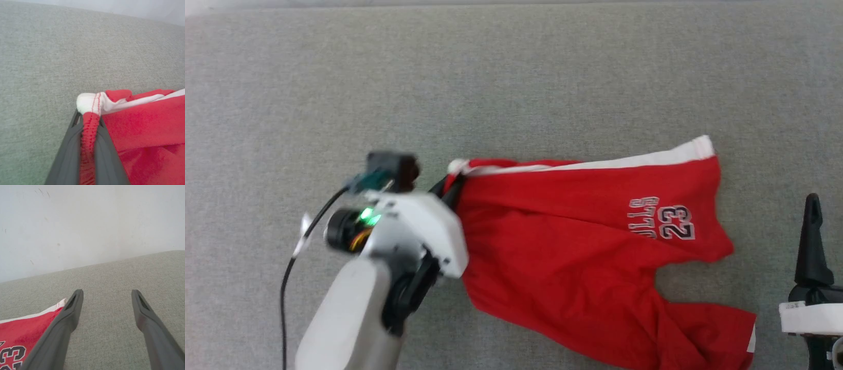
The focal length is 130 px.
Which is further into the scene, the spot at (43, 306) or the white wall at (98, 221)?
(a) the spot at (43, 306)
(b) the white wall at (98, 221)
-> (b) the white wall at (98, 221)
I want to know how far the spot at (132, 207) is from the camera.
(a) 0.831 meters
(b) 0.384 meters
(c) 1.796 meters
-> (b) 0.384 meters
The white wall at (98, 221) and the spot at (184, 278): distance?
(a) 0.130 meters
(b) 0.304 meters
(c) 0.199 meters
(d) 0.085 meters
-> (b) 0.304 meters
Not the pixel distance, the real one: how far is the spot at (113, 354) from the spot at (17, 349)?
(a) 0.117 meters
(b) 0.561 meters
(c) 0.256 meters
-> (a) 0.117 meters
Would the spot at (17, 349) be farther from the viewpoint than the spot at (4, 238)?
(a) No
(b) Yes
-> (a) No
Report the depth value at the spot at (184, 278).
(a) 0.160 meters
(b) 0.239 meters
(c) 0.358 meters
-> (b) 0.239 meters
